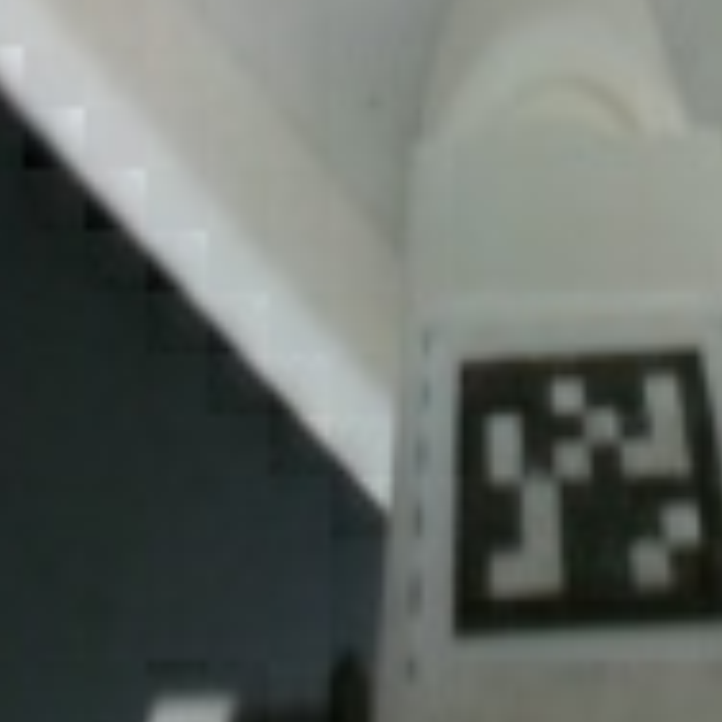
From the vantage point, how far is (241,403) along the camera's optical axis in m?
0.172

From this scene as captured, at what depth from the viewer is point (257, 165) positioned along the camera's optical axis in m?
0.152

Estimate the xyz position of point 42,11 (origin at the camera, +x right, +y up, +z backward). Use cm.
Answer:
(-3.5, 2.2, -13.8)

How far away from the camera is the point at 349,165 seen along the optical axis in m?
0.161

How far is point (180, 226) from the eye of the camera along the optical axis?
14.1 cm

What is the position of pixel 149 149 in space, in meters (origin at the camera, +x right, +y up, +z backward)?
(-0.024, 0.013, -0.140)

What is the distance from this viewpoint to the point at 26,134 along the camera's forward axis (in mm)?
165

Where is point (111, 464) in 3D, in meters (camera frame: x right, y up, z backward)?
(-0.034, -0.008, -0.175)

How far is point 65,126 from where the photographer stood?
0.138 meters

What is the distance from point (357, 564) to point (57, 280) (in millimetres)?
46

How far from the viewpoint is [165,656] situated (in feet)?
0.595

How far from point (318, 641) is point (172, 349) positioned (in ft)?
0.105

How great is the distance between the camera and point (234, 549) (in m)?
0.177

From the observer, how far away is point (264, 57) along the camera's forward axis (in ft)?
0.520
